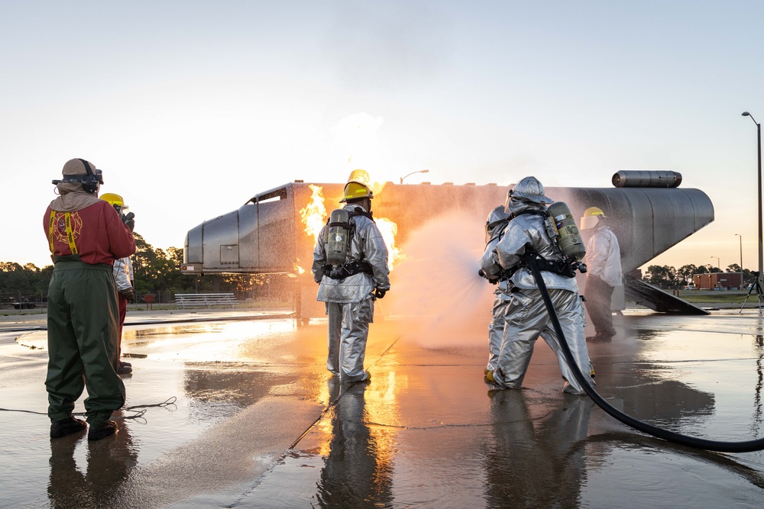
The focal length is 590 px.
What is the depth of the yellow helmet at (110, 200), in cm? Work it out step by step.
Endpoints: (102, 193), (125, 205)
True span ≈ 33.3 cm
Span in pixels = √((125 − 102)² + (205 − 193)²) = 26 px
Depth = focal length × true span ÷ span in pixels = 590 × 33.3 ÷ 26 = 755.7 cm
